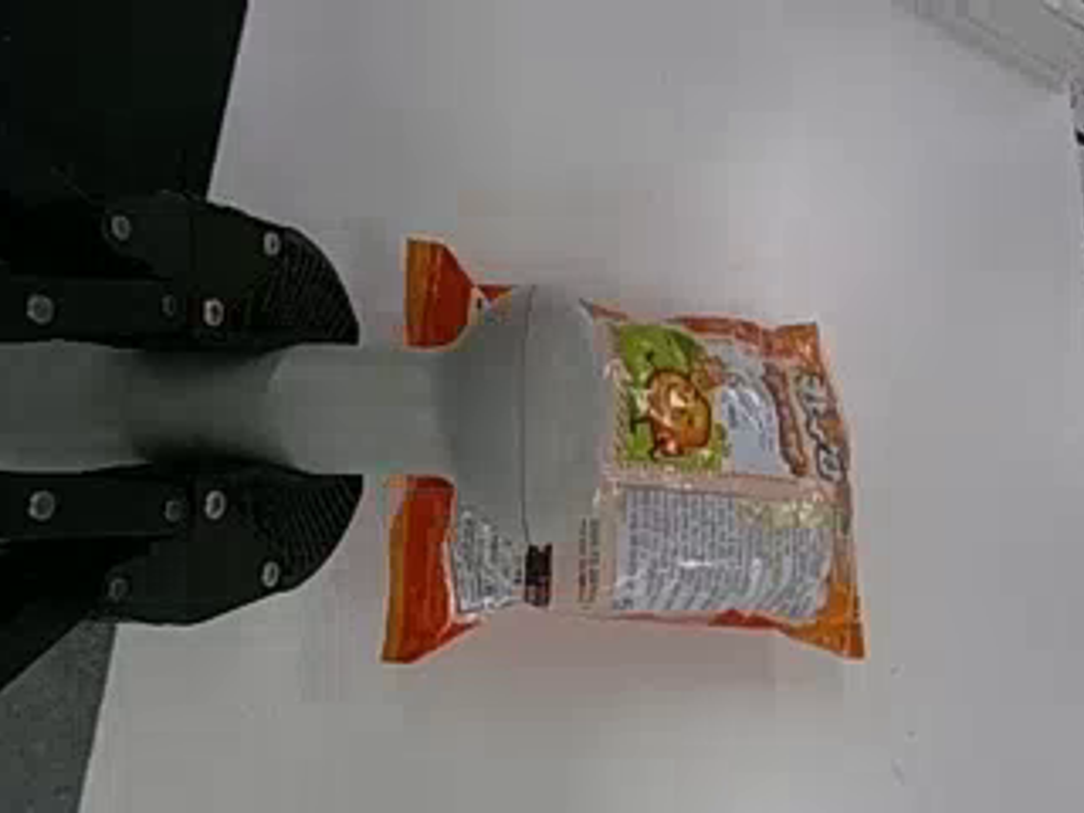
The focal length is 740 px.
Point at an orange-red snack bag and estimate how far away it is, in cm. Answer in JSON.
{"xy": [746, 475], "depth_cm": 32.4}
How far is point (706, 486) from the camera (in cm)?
31.3
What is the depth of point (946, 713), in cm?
42.0
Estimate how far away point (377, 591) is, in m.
0.311
